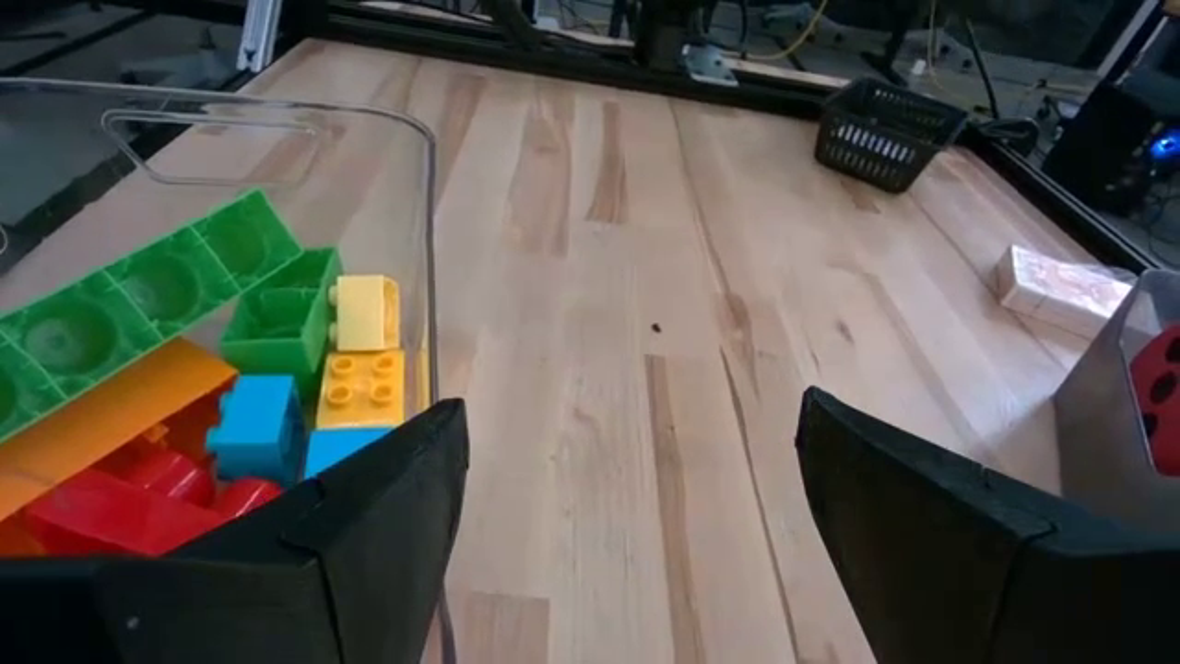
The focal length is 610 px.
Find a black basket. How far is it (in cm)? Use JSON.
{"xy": [885, 128], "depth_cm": 51.6}
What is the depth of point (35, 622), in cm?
3.5
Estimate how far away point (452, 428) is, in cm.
9.5
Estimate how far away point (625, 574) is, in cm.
22.7
